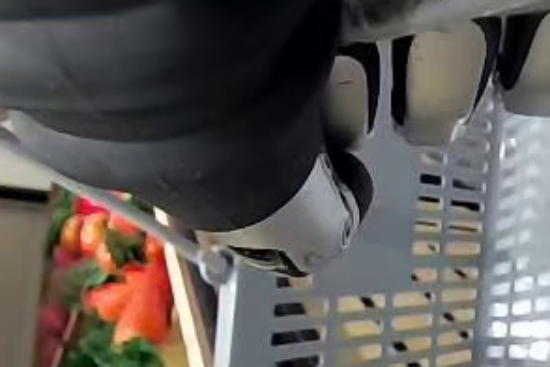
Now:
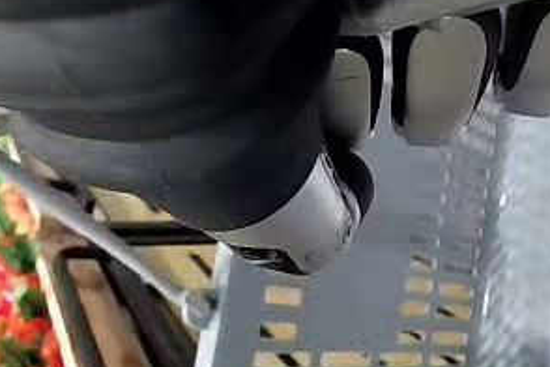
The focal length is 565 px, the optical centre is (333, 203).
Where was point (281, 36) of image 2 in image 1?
on the gripper
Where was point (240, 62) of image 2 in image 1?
on the gripper
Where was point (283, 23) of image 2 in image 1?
on the gripper
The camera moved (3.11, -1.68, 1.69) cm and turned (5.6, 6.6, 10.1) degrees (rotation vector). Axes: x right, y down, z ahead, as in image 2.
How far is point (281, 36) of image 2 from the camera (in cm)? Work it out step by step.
Match in image 1: it moves with the camera, so can't triangulate
Depth by eye ≈ 6.5 cm
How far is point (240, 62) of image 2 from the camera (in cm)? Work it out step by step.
Match in image 1: it moves with the camera, so can't triangulate
Depth by eye ≈ 6.2 cm
